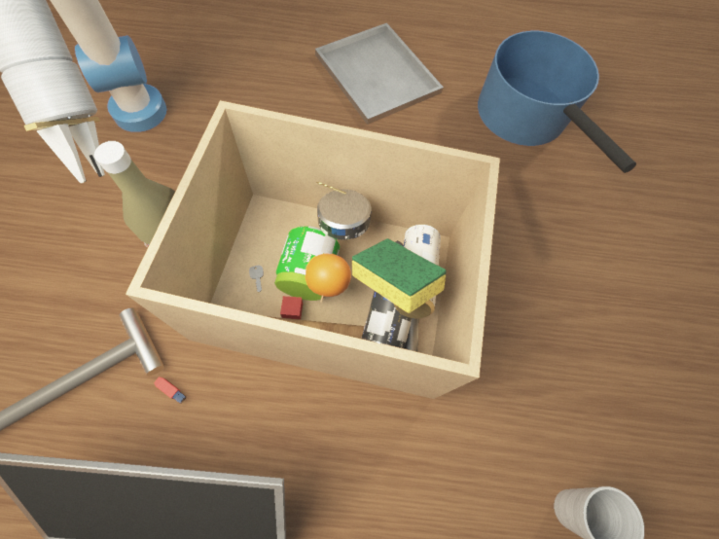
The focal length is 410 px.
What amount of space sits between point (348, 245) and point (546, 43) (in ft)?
1.961

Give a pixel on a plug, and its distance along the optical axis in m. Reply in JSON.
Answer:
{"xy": [169, 389], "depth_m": 0.611}

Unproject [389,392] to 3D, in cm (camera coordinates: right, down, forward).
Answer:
(4.7, 19.2, 64.3)

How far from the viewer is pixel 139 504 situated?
46.4 centimetres

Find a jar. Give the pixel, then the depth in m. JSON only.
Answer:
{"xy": [298, 259], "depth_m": 0.623}

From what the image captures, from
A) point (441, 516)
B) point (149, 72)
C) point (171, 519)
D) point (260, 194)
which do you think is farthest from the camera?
point (149, 72)

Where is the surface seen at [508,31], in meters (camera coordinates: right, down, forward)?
(0.363, -0.580, 0.993)

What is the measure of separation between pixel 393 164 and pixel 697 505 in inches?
26.05

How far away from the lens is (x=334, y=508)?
0.577 metres

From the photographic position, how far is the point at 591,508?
588 mm

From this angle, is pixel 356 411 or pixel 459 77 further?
pixel 459 77

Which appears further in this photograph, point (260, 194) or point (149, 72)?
point (149, 72)

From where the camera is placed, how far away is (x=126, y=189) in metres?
0.468

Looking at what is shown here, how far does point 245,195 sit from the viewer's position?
72.8 cm

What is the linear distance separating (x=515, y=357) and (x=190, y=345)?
0.527 m

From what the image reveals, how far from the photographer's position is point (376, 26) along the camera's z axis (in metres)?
0.975

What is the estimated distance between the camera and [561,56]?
851 mm

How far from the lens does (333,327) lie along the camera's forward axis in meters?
0.649

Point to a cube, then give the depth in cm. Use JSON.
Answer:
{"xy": [291, 307], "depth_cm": 65.2}

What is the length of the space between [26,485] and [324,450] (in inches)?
13.92

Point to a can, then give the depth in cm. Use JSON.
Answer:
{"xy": [343, 214], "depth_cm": 62.5}
